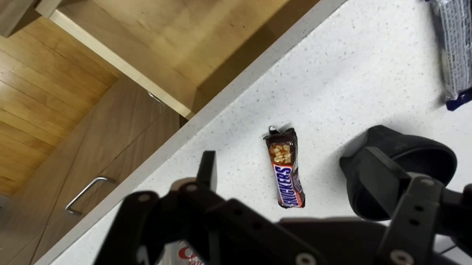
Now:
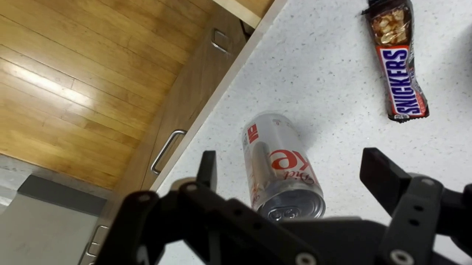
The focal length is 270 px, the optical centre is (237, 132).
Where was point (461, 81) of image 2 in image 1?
[329, 182]
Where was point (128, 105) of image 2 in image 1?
[45, 108]
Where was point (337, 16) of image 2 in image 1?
[246, 136]
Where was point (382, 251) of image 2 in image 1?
on the gripper
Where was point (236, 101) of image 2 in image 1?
[158, 184]
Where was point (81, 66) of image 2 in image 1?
out of view
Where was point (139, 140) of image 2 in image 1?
[52, 145]
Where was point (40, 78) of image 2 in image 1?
out of view
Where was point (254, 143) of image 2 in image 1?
hidden
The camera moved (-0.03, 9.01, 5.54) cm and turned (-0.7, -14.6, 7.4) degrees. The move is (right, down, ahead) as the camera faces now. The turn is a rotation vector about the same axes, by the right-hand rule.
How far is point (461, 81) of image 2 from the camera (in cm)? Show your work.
Match in image 1: (329, 182)
Lens distortion: small
Without the rotation = (329, 182) rotated by (0.7, 14.6, -7.4) degrees = (421, 166)
Parallax in y = 166 - 81 = 85 px
Pixels from centre = 166 - 132 = 34 px
Depth = (focal length * move down - pixels from centre * move ahead) / parallax = (270 * 9.01 - 34 * 5.54) / 85 = (2432.7 - 188.36) / 85 = 2244.34 / 85 = 26.4 cm
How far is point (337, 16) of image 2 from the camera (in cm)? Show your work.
Match in image 1: (246, 136)
Lens distortion: small
Without the rotation = (246, 136) rotated by (0.7, 14.6, -7.4) degrees = (317, 127)
Parallax in y = 127 - 16 = 111 px
Pixels from centre = 127 - 132 = -5 px
Depth = (focal length * move down - pixels from centre * move ahead) / parallax = (270 * 9.01 - (-5) * 5.54) / 111 = (2432.7 - (-27.7)) / 111 = 2460.4 / 111 = 22.2 cm
